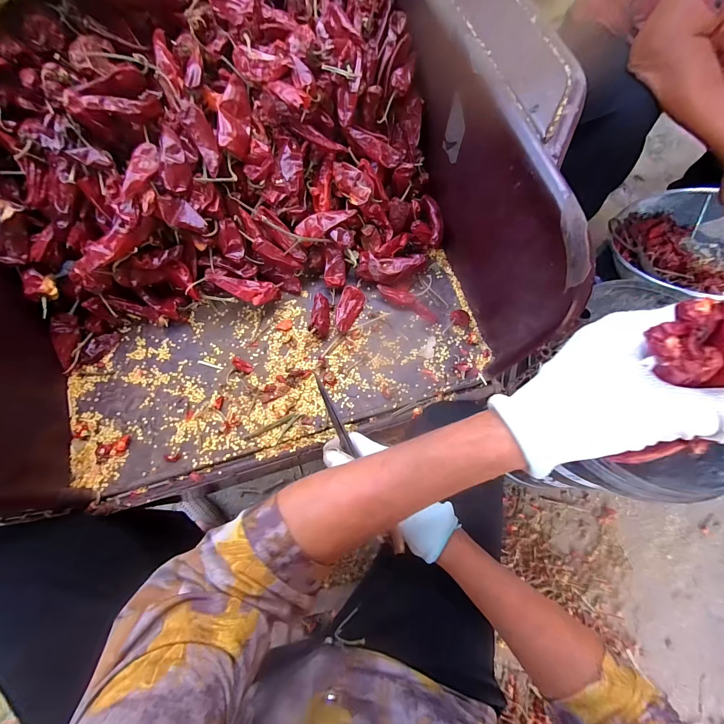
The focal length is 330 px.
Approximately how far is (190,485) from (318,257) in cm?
32.9

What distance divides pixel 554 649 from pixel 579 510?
53.5cm

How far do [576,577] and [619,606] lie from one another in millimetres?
91

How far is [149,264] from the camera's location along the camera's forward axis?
405mm

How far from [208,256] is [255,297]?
79 mm

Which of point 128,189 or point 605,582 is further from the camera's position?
point 605,582

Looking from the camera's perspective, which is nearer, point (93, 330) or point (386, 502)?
point (386, 502)

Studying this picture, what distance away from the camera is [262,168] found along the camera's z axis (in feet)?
1.36

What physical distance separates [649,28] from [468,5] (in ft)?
1.41

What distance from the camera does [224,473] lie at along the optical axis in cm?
40.0

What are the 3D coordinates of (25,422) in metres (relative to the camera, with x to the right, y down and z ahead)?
(-0.424, 0.077, 0.419)

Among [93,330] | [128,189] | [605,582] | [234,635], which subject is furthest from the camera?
[605,582]

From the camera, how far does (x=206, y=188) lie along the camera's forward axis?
0.40 meters

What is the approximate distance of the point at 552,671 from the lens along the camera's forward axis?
0.27 meters

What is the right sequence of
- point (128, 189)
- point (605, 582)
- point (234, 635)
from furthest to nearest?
point (605, 582)
point (128, 189)
point (234, 635)

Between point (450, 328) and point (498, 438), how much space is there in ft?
0.93

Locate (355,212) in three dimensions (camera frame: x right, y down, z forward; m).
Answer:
(-0.009, -0.203, 0.451)

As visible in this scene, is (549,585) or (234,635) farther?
(549,585)

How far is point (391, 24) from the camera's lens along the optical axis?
0.41 meters

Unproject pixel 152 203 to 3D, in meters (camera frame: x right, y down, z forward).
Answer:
(-0.230, -0.174, 0.365)

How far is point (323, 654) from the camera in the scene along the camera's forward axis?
0.32 metres

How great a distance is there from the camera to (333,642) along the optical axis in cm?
33.2

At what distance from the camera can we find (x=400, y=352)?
44.9 cm
